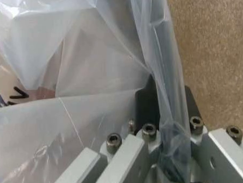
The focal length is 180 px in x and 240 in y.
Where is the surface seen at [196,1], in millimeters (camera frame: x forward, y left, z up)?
(345, -158, 141)

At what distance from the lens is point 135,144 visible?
0.080 m

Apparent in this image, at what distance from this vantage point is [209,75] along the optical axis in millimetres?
320

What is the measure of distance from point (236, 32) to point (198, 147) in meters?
0.296

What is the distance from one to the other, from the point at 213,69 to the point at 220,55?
0.96 inches

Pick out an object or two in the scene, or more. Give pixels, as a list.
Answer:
- bag (163, 58)

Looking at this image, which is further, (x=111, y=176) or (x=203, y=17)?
(x=203, y=17)

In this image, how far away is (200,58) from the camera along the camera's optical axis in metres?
0.331

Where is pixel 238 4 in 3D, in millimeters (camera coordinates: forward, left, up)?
(305, -223, 124)

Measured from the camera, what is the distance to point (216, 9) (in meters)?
0.324

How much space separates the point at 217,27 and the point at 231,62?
6.0cm

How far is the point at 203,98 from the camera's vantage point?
1.052 feet

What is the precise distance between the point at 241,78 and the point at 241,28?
0.235 ft

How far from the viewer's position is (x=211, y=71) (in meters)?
0.319

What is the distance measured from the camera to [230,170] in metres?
0.066

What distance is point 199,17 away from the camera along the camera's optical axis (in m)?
0.340
